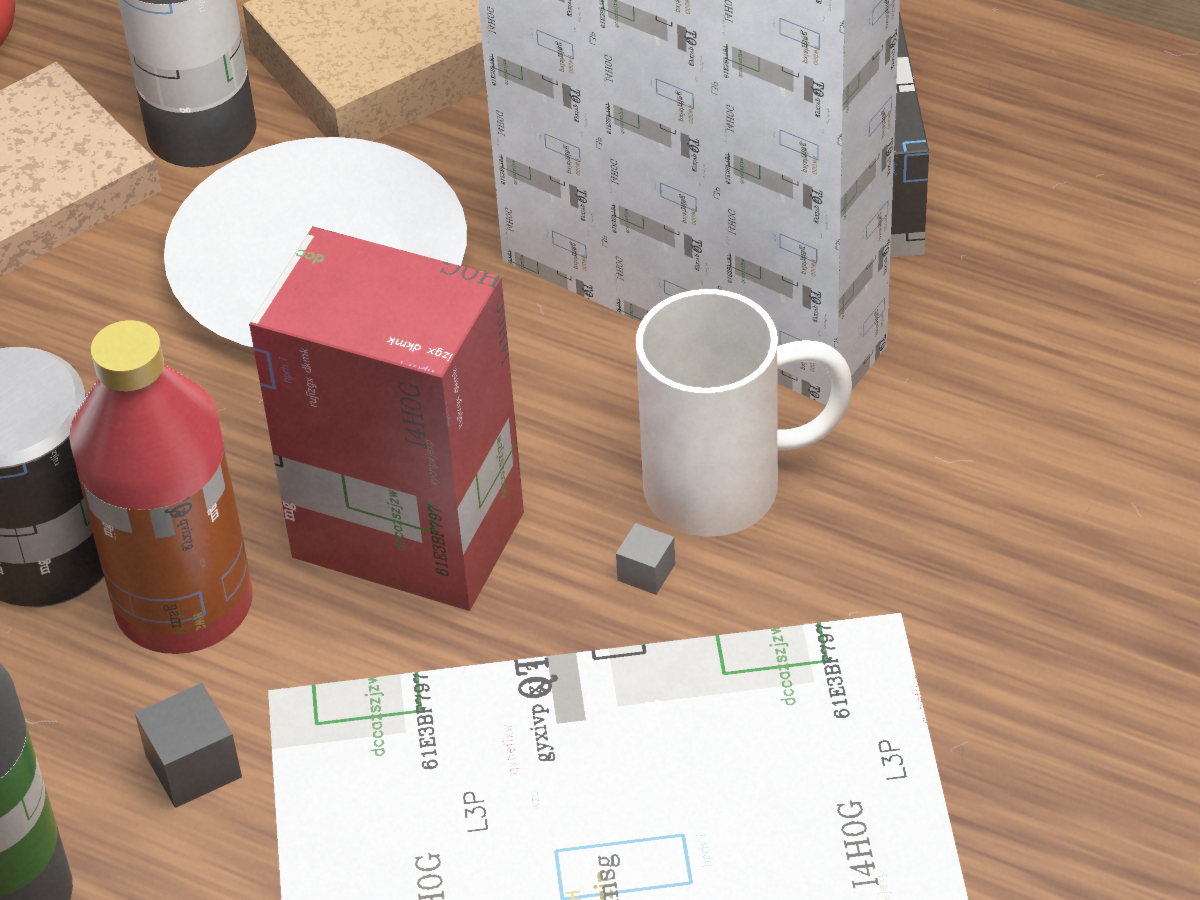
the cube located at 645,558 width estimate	0.03m
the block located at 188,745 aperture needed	0.04m
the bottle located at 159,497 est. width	0.06m
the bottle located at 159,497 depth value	1.40m
